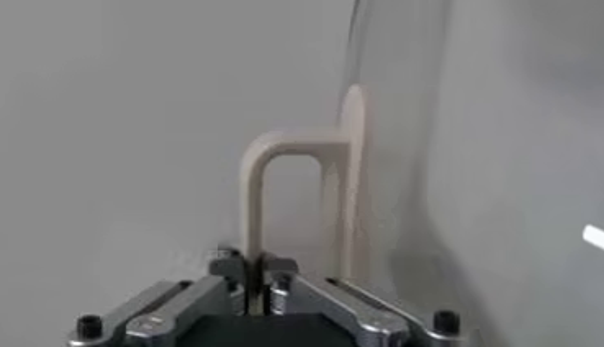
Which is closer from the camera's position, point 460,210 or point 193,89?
point 460,210

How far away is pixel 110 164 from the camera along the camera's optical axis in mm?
591

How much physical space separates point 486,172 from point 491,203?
1.03 inches

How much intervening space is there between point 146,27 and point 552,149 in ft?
1.279

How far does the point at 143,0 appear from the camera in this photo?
1.735ft

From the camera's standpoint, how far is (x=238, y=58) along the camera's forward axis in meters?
0.559

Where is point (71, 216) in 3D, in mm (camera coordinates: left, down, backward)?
(274, 52, -610)

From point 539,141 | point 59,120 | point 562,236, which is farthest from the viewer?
point 59,120

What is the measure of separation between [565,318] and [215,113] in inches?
14.74

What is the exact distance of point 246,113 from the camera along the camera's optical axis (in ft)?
1.909

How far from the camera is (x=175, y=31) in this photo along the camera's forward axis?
0.543 metres

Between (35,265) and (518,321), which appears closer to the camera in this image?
(518,321)

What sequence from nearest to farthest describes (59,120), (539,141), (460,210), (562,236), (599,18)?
(599,18)
(562,236)
(539,141)
(460,210)
(59,120)

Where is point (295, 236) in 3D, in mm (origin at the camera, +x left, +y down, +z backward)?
(10, 73, -640)

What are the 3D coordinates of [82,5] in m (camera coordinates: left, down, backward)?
(0.228, -0.174, -0.524)

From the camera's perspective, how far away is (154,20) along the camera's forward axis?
53.7cm

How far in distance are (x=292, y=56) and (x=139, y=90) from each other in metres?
0.168

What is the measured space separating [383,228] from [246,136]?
191 mm

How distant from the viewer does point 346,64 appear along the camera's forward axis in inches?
22.50

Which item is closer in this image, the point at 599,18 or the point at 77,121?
the point at 599,18

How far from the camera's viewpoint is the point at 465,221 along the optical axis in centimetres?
48.1

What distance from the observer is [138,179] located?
0.600 meters

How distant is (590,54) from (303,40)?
29.6cm
